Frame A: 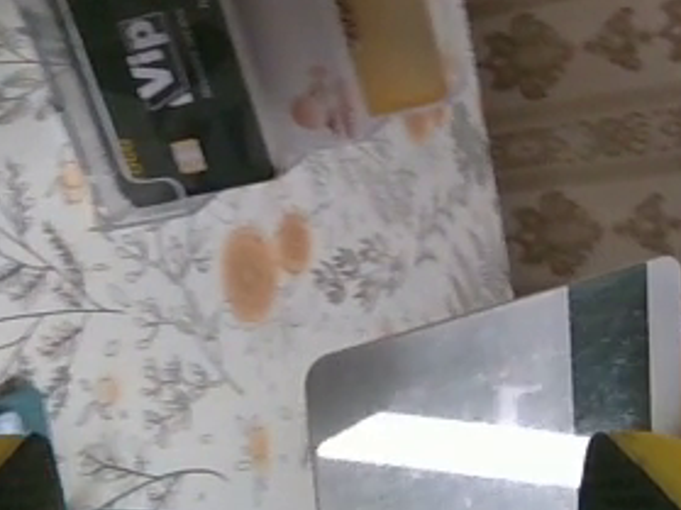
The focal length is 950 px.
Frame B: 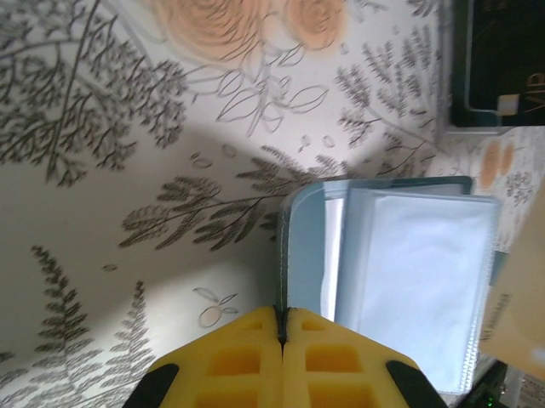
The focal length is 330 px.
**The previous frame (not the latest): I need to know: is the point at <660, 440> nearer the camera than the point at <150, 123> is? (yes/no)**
yes

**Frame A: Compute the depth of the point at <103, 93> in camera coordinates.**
11.7 inches

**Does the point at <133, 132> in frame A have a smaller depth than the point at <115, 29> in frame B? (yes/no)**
no

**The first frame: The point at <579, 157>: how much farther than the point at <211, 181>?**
16.5 inches

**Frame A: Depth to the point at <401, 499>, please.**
4.5 inches

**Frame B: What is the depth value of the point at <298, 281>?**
5.0 inches

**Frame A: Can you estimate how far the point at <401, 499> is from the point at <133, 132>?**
8.4 inches

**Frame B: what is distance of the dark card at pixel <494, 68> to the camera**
6.8 inches

